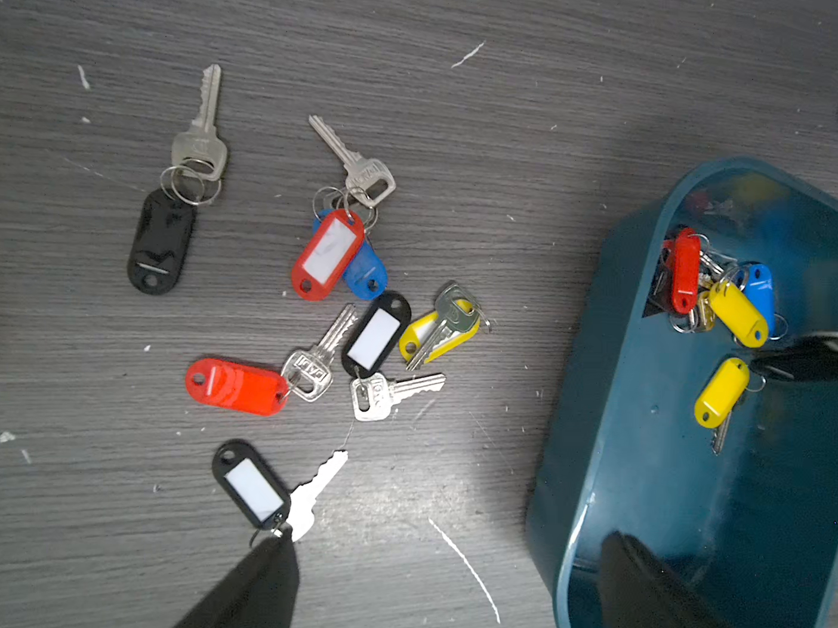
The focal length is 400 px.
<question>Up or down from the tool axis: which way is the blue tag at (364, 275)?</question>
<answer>up</answer>
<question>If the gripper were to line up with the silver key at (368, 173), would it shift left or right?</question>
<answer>left</answer>
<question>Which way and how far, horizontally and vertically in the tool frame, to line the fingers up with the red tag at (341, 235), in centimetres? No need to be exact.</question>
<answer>left: 5, up: 4</answer>
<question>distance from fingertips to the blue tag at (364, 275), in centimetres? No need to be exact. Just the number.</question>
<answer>15</answer>
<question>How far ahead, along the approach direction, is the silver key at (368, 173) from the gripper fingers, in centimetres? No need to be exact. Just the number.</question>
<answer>16</answer>
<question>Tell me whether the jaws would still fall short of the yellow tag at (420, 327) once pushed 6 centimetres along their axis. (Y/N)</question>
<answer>Y</answer>
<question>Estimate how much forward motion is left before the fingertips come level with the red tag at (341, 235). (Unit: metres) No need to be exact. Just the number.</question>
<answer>0.14</answer>
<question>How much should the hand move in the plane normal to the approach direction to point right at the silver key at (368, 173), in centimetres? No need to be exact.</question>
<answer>left: 4, up: 6</answer>
